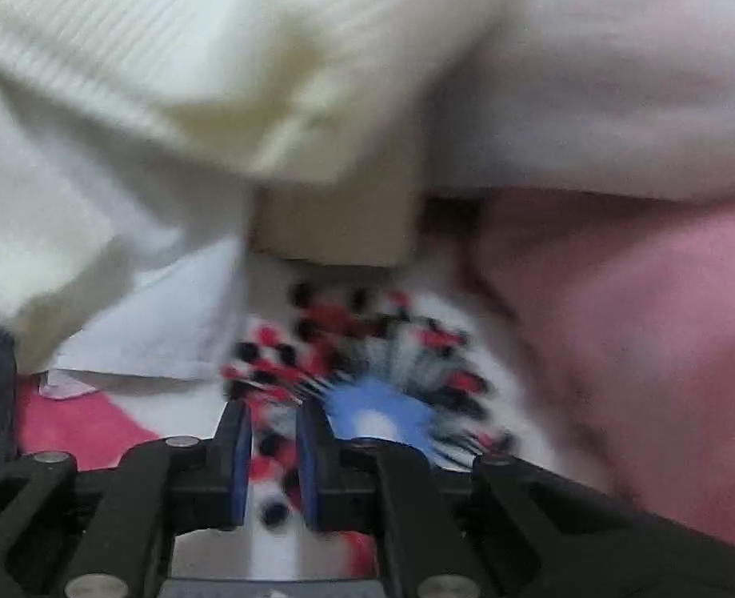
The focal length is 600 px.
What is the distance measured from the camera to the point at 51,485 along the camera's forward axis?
0.244 ft

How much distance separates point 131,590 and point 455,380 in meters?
0.198

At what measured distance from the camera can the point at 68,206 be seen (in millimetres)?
160

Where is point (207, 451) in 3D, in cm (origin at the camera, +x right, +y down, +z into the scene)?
(-2.7, 2.6, 9.6)

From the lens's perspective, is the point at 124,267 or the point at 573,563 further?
the point at 124,267

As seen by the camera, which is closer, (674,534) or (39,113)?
(674,534)

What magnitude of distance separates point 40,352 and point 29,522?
120mm

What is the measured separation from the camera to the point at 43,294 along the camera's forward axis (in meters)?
0.166

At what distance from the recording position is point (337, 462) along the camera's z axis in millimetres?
96

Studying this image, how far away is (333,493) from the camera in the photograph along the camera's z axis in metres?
0.088

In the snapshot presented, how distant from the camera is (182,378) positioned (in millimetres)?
190

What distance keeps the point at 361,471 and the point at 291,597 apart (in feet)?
0.118

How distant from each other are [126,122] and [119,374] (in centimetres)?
8.0

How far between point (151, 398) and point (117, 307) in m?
0.032

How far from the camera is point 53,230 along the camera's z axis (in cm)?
16.3

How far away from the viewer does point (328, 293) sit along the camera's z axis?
9.73 inches

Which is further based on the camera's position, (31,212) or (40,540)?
(31,212)

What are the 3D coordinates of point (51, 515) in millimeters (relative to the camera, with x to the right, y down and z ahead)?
(-43, 31, 71)

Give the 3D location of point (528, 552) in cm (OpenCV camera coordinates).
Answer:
(2.1, 3.2, 7.0)

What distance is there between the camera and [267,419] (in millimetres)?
207

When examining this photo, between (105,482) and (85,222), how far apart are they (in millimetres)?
107
